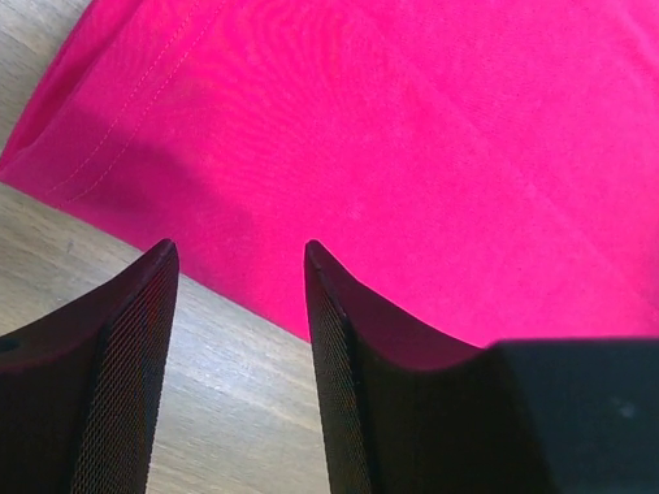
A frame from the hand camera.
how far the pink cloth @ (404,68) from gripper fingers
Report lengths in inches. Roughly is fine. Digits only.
4

